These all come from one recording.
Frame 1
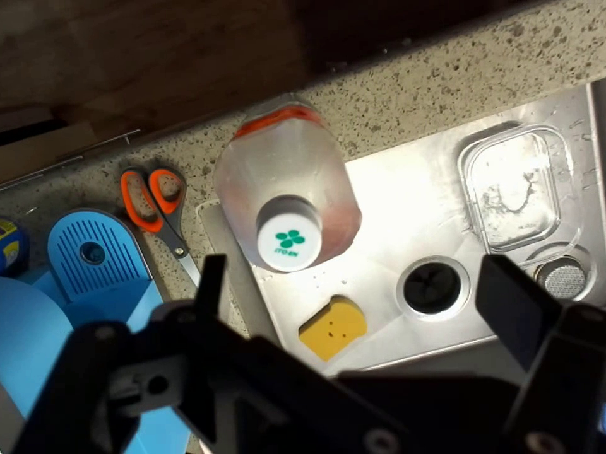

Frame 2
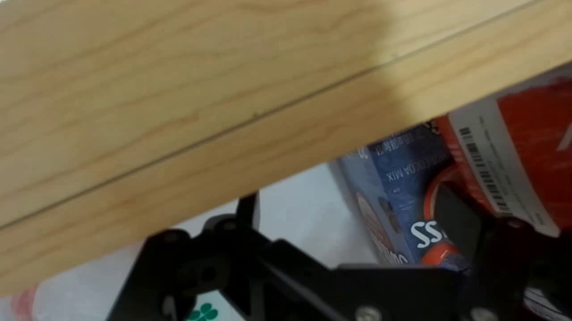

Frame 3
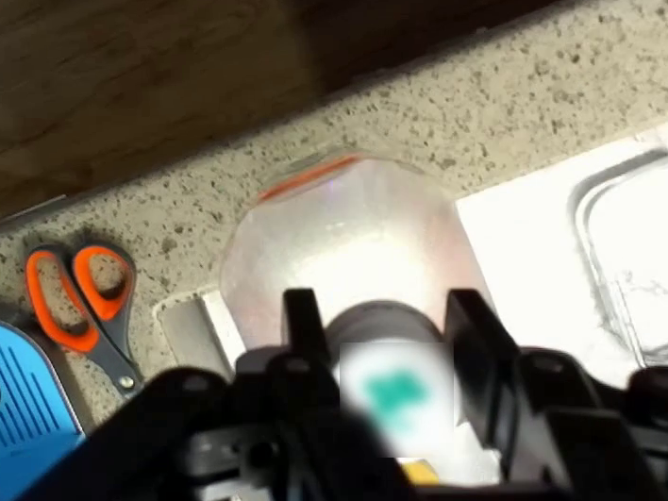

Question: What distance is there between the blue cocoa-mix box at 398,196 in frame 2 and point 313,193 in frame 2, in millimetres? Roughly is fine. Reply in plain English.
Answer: A string stretched from the blue cocoa-mix box at 398,196 in frame 2 to point 313,193 in frame 2 would measure 160 mm.

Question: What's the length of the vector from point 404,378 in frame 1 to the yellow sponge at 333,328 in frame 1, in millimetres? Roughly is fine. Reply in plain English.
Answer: The distance of point 404,378 in frame 1 from the yellow sponge at 333,328 in frame 1 is about 646 mm.

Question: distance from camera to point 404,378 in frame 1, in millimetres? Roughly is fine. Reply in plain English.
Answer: The camera sees point 404,378 in frame 1 at a depth of 98 mm.

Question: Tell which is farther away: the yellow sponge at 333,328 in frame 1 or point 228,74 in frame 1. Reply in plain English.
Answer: Of the yellow sponge at 333,328 in frame 1 and point 228,74 in frame 1, the one with the larger depth is point 228,74 in frame 1.

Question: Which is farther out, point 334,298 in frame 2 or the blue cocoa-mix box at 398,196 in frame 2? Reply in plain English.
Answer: Comparing how far point 334,298 in frame 2 and the blue cocoa-mix box at 398,196 in frame 2 are from the camera, the farther is the blue cocoa-mix box at 398,196 in frame 2.

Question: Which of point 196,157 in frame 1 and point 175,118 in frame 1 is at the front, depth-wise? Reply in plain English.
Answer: Looking at point 196,157 in frame 1 and point 175,118 in frame 1, the camera sits closer to point 196,157 in frame 1.

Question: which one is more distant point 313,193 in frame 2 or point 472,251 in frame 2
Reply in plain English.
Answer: Of point 313,193 in frame 2 and point 472,251 in frame 2, the more distant from the viewpoint is point 313,193 in frame 2.

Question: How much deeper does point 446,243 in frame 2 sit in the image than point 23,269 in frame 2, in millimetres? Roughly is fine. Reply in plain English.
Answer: The camera's distance to point 446,243 in frame 2 is greater than its distance to point 23,269 in frame 2 by 128 mm.

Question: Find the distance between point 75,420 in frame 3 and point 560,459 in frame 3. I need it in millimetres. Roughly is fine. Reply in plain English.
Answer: Going straight from point 75,420 in frame 3 to point 560,459 in frame 3 covers 393 mm.

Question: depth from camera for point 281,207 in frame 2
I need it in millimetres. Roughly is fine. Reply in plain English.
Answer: Seen from the camera, point 281,207 in frame 2 lies at a depth of 362 mm.

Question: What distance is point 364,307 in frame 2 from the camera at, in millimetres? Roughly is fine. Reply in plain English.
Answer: From the lens, point 364,307 in frame 2 is about 71 mm away.

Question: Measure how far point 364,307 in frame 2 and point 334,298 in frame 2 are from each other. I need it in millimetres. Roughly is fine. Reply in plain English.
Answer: Going straight from point 364,307 in frame 2 to point 334,298 in frame 2 covers 7 mm.

